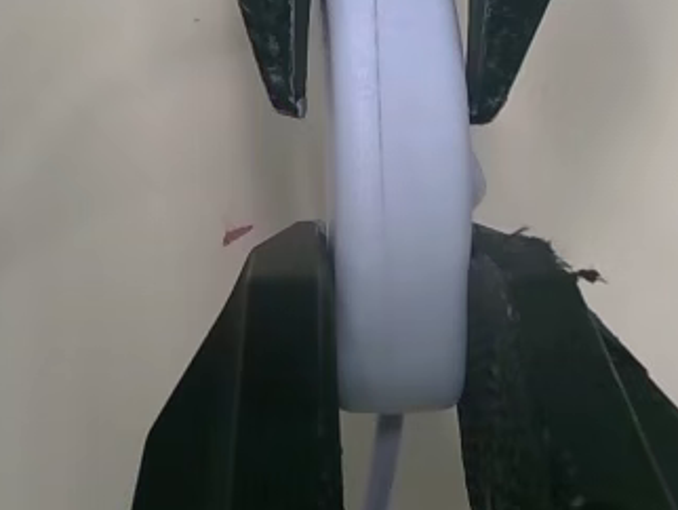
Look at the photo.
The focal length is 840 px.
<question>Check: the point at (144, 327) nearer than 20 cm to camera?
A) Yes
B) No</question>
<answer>A</answer>
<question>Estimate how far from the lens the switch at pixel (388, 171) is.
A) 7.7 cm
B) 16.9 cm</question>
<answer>A</answer>
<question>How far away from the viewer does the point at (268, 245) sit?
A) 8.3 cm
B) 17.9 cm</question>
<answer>A</answer>
